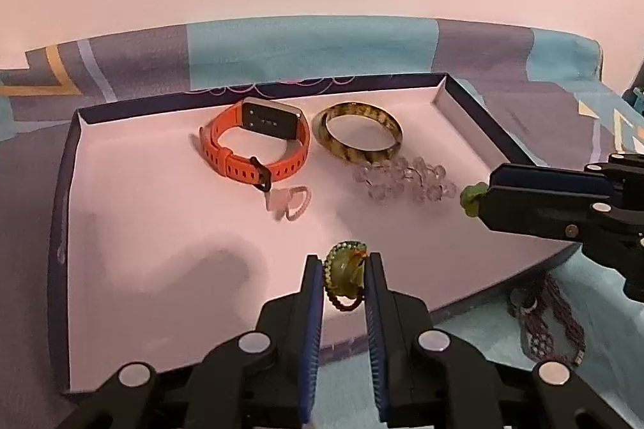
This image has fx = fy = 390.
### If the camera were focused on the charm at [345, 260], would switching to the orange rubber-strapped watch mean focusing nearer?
no

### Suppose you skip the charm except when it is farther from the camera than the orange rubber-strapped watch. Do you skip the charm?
yes

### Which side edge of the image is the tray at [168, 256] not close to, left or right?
right

